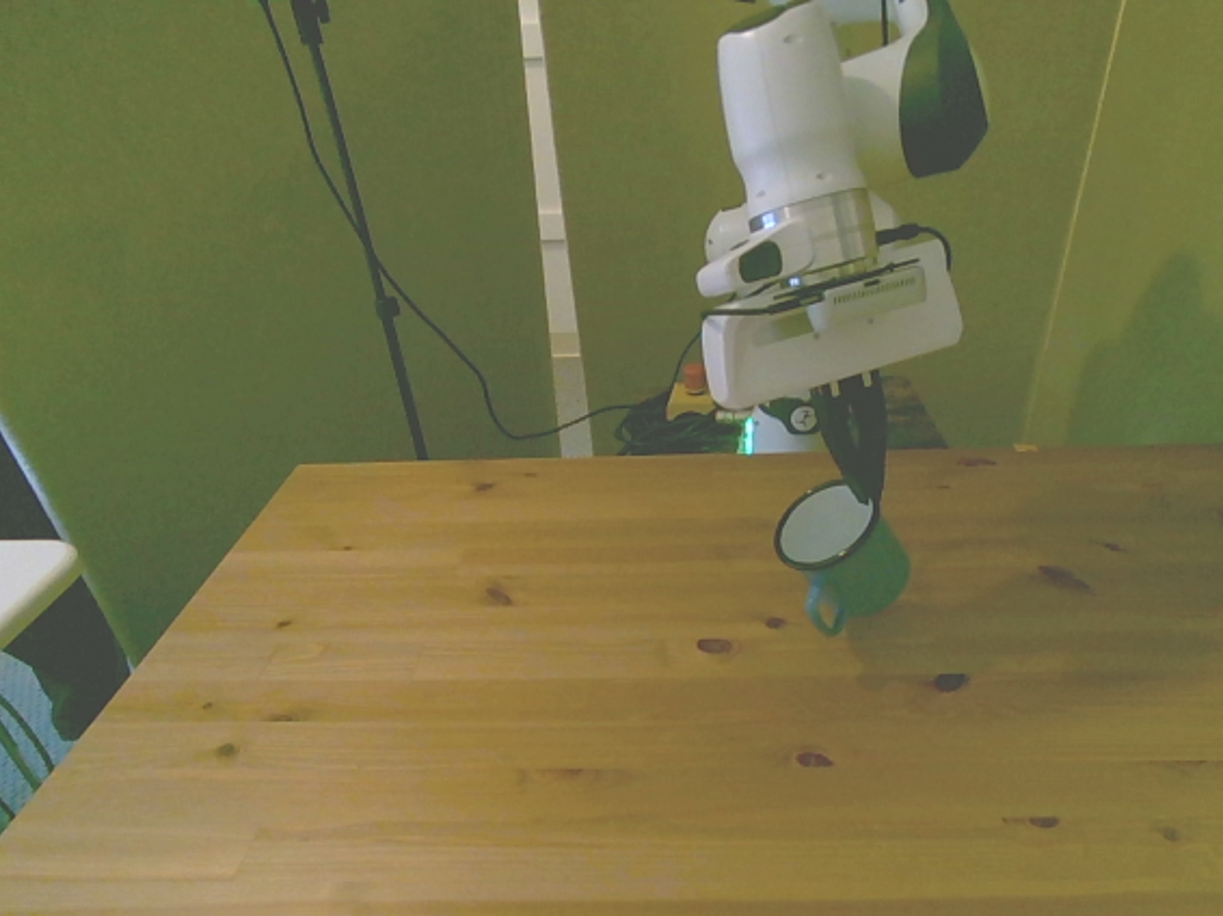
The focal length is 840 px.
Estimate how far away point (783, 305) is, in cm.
58.0
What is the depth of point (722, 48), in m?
0.556
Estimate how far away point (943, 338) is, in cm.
62.8
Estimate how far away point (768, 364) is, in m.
0.591
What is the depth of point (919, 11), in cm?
62.4
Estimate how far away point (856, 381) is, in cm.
62.1
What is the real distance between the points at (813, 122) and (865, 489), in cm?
25.8
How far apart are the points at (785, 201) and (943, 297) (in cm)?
14.6
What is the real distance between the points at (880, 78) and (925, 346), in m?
0.189
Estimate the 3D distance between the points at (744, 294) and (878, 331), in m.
0.113
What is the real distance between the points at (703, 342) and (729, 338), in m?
0.037
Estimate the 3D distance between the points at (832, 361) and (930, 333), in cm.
8.2
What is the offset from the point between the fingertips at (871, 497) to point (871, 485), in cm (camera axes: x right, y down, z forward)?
-0.3, -0.9, -1.4
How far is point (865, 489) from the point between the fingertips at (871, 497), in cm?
1.8
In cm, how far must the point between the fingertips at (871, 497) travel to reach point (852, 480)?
2.0
